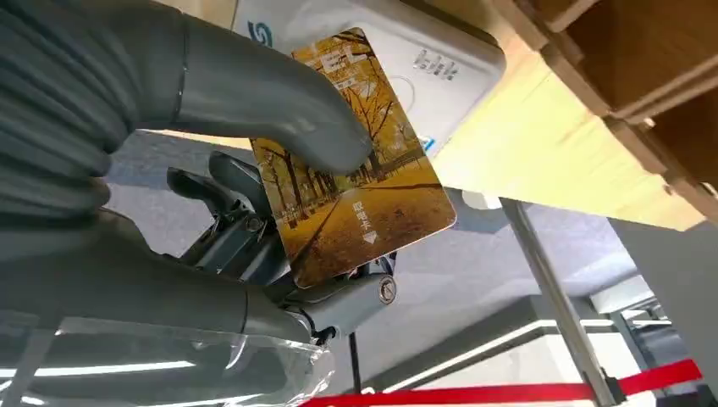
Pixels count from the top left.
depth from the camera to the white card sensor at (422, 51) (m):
0.16
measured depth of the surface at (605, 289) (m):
3.03
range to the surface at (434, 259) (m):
2.13
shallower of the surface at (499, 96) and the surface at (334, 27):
surface at (334, 27)
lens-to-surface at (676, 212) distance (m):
0.39
